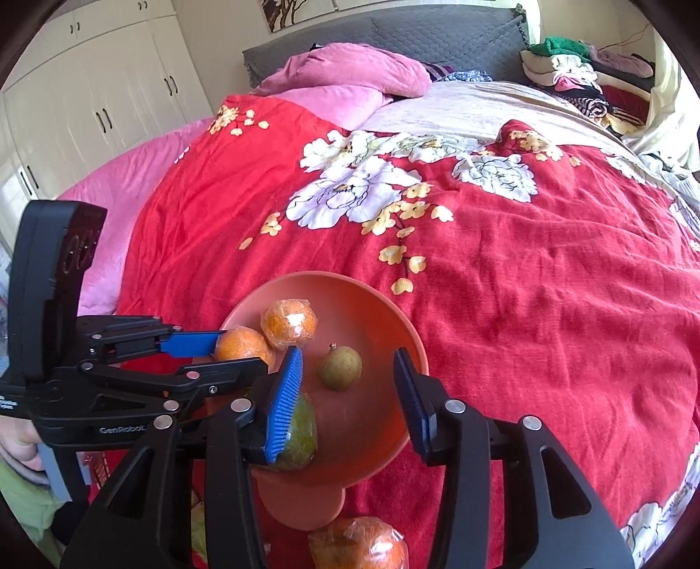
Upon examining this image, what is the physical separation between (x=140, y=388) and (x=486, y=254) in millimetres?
233

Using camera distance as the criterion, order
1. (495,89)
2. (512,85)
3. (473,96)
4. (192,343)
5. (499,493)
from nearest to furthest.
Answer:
1. (499,493)
2. (192,343)
3. (473,96)
4. (495,89)
5. (512,85)

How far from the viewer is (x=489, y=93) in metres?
0.742

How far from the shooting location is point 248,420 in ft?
0.241

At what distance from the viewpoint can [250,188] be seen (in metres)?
0.364

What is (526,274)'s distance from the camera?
0.162 meters

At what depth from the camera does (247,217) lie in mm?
321

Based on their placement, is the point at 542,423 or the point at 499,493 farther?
the point at 499,493

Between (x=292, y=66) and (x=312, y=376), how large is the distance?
97.8 cm

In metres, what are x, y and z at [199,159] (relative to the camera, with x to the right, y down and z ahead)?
(-0.215, -0.187, 0.317)

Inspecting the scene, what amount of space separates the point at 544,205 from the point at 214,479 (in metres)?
0.318

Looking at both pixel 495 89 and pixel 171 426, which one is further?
pixel 495 89

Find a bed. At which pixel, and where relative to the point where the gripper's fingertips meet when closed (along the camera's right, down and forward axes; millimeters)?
[546,306], offset (128, -25, 9)

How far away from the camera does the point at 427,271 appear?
0.193 meters

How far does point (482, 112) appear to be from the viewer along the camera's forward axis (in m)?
0.533

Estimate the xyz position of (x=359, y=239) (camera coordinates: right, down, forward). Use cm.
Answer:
(1.1, -4.3, 23.5)

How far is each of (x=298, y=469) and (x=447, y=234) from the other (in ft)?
0.637

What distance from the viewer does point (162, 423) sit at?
62 millimetres
